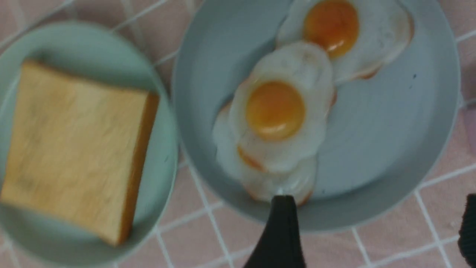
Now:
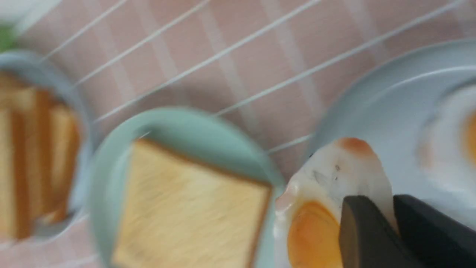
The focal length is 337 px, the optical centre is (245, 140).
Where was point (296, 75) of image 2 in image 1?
out of view
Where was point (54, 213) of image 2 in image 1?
out of view
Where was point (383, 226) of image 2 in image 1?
on the gripper
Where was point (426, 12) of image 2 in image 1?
out of view
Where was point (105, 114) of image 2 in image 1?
out of view
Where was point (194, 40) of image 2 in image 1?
out of view
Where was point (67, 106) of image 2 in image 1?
out of view
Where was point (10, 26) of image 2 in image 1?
out of view
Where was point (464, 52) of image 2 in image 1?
out of view
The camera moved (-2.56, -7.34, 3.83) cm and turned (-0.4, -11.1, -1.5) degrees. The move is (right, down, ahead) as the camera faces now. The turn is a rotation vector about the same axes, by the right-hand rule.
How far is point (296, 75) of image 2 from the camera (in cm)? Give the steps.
Same point in image 1: out of view, so can't triangulate
Depth by eye ≈ 22.3 cm
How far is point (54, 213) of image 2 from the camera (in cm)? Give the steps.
Same point in image 1: out of view, so can't triangulate
Depth by eye ≈ 31.7 cm
